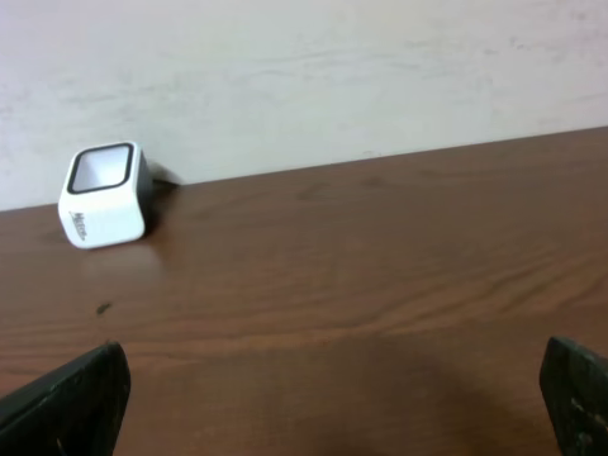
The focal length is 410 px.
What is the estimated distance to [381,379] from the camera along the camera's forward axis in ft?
0.923

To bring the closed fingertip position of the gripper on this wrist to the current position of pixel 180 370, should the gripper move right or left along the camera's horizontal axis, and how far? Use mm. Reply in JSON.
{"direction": "left", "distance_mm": 98}

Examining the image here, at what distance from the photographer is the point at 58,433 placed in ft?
0.250

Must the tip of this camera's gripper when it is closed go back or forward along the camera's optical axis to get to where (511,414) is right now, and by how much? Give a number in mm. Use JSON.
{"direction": "forward", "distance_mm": 149}

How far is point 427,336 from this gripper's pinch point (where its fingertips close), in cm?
23.6

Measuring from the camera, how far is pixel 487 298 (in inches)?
12.99

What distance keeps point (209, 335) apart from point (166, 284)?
98mm

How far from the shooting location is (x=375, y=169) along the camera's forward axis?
57.4 centimetres

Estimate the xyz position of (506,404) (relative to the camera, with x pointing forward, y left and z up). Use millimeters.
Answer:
(250, -127, -111)

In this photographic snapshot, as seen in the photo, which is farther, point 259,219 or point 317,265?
point 259,219

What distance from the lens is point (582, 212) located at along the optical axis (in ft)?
1.356

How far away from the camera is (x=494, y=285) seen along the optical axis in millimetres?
342

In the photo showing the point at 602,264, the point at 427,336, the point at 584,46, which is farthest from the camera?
the point at 584,46

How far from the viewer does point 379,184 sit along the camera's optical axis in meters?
0.534

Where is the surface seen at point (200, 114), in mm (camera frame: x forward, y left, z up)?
(568, 140, 155)

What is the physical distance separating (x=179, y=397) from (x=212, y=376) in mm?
26

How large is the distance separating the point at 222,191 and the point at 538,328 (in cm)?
42.7

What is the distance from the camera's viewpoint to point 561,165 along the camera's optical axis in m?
0.507

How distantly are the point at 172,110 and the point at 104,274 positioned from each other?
242 mm

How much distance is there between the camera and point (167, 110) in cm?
56.6

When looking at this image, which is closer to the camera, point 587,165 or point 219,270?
point 219,270

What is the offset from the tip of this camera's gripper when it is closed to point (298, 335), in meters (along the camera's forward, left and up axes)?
(0.235, 0.009, -0.051)

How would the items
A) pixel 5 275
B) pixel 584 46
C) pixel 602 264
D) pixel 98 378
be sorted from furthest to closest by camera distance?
pixel 584 46, pixel 5 275, pixel 602 264, pixel 98 378

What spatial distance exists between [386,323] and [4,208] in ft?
2.000

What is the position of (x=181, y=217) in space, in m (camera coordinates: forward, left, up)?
(0.536, 0.156, 0.014)

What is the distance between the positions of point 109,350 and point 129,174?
44.2cm

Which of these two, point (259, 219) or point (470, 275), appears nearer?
point (470, 275)
